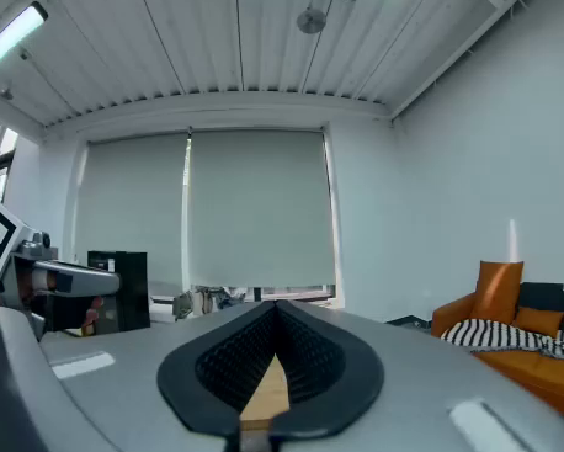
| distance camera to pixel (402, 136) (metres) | 2.14 |
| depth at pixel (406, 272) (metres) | 2.05 |
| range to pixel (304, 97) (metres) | 1.99 |
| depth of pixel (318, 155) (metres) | 2.24 |
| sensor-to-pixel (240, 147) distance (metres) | 2.14 |
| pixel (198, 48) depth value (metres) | 1.24 |
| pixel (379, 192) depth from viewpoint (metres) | 2.10 |
